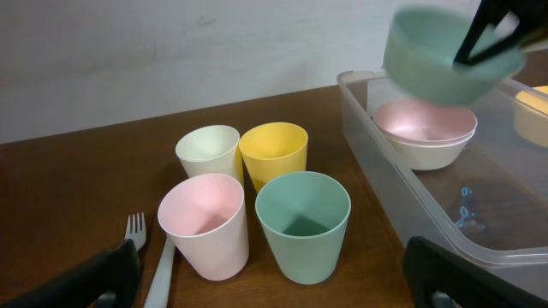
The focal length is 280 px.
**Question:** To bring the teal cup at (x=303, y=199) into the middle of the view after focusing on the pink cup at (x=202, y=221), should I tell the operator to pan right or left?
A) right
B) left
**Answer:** A

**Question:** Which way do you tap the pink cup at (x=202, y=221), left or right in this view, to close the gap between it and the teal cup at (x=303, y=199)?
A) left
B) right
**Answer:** B

